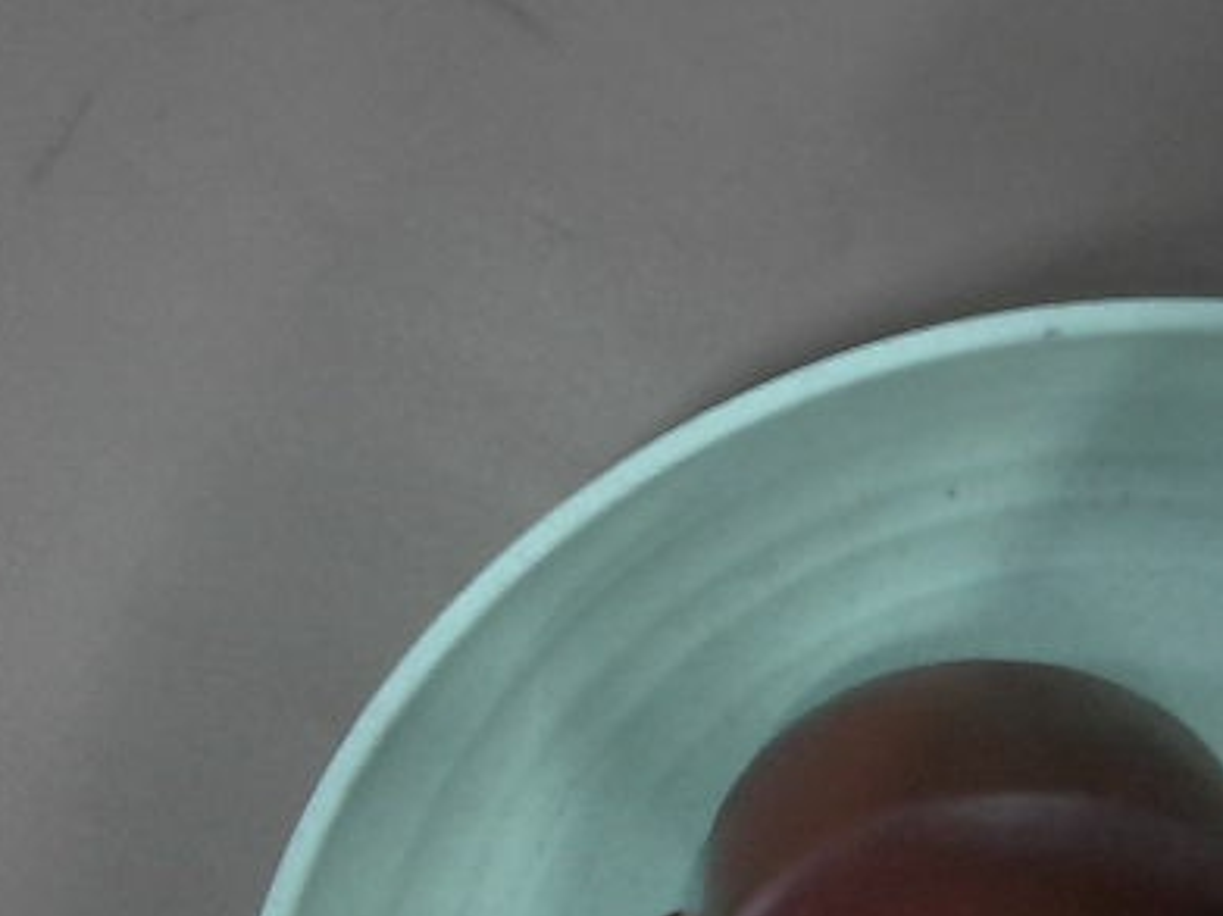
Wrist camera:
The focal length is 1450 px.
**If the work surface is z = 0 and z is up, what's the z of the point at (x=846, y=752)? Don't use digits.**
three centimetres

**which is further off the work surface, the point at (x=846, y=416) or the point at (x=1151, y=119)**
the point at (x=846, y=416)

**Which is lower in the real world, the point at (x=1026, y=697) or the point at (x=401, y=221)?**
the point at (x=401, y=221)

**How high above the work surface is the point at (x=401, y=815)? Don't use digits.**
two centimetres

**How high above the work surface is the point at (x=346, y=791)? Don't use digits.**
three centimetres

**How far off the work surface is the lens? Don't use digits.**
seventeen centimetres

